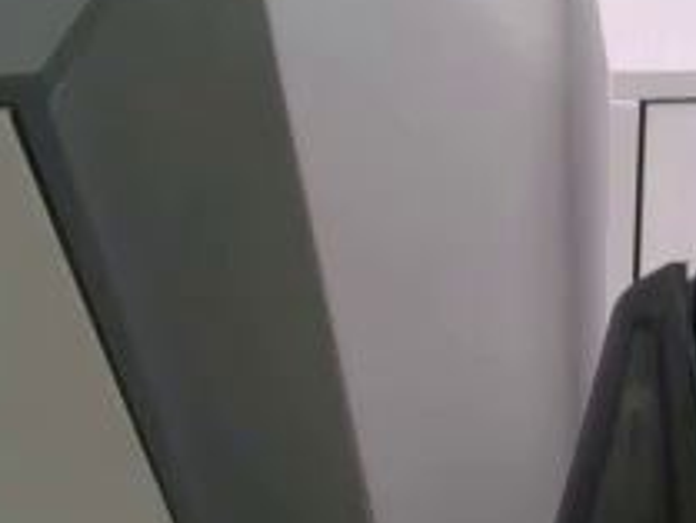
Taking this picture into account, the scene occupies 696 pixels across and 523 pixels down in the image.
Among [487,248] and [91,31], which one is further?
[487,248]

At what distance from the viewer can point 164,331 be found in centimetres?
55.4

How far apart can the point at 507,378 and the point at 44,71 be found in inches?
22.16

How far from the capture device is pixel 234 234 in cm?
66.9

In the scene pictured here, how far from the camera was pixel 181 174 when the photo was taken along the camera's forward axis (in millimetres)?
586

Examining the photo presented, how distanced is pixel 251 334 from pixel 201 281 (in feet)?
0.33

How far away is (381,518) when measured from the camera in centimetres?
105.2

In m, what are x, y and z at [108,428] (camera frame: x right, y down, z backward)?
(-0.108, 0.079, -0.540)

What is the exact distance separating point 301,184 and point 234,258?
0.18m

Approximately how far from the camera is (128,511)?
57.3 centimetres

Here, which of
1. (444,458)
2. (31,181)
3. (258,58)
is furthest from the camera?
(444,458)

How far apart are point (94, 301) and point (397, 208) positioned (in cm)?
37.4

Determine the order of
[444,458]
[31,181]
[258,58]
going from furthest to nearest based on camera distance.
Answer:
[444,458], [258,58], [31,181]

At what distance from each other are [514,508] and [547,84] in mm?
450

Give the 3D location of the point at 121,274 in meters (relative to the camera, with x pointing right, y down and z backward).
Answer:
(-0.093, 0.007, -0.503)

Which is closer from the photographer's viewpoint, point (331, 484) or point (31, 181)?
point (31, 181)

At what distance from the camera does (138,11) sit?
537mm

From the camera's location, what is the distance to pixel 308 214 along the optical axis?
84.7cm

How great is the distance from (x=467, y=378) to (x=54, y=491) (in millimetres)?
434

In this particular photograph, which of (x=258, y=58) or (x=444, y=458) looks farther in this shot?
(x=444, y=458)

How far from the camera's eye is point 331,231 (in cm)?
85.8

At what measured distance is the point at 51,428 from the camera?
0.54 meters

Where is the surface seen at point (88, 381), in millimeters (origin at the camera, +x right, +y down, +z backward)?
(-112, 55, -523)
